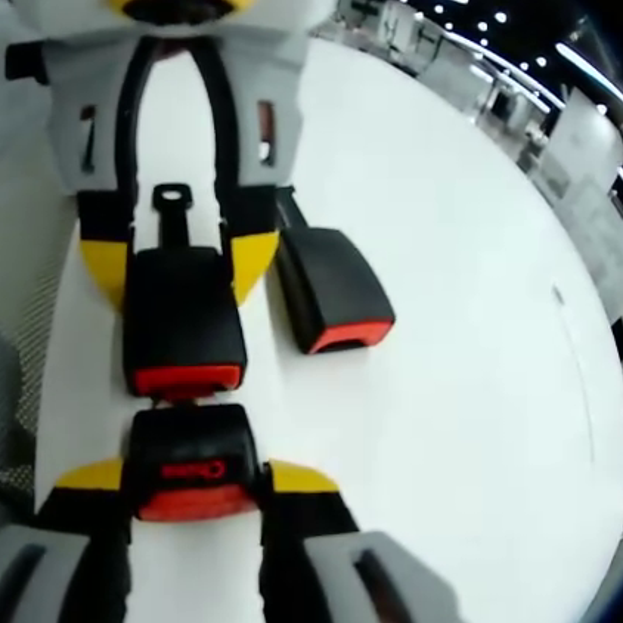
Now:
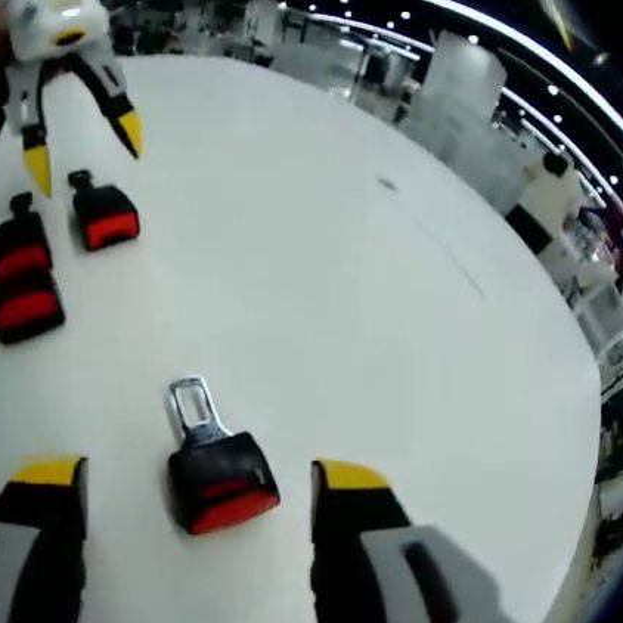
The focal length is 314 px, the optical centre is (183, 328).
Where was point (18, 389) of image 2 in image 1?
[158, 581]
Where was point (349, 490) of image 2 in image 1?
on the gripper
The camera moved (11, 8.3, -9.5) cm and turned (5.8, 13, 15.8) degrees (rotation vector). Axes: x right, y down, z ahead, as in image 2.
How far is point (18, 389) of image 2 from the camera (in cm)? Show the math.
In image 1: (158, 581)
Lens distortion: too large to triangulate
Depth by eye ≈ 18.6 cm
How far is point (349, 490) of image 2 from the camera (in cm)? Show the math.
In image 1: it moves with the camera, so can't triangulate
Depth by eye ≈ 7.7 cm
